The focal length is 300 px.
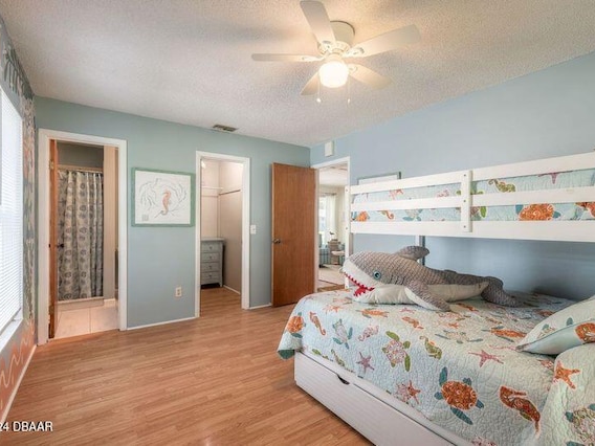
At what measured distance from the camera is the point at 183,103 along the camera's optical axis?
2945 millimetres

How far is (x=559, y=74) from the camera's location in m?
2.15

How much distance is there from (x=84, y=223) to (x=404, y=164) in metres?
4.32

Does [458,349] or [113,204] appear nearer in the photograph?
[458,349]

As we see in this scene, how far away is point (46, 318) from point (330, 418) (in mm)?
2880

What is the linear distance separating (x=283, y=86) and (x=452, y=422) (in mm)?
2513

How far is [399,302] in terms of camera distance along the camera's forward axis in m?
1.88

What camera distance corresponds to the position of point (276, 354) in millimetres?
2684

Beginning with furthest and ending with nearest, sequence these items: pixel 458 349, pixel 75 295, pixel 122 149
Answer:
pixel 75 295
pixel 122 149
pixel 458 349

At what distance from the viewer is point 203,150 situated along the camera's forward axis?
12.3 feet

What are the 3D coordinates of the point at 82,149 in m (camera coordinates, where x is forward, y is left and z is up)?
(4.34, 3.08, 1.06)

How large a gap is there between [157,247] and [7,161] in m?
1.62

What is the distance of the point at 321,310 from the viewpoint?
6.40ft

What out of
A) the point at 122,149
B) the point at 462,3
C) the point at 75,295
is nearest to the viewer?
the point at 462,3

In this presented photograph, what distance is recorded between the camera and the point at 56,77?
2.49 metres

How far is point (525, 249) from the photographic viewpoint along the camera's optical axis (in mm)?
2321

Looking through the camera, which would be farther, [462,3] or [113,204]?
[113,204]

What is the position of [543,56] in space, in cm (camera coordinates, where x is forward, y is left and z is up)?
(206, -174, 118)

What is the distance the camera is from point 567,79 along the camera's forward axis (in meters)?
2.11

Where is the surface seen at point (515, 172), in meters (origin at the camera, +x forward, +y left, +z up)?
(1.49, -1.12, 0.26)

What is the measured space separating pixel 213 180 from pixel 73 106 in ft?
9.14

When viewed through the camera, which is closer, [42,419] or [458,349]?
[458,349]

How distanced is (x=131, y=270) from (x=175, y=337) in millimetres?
894
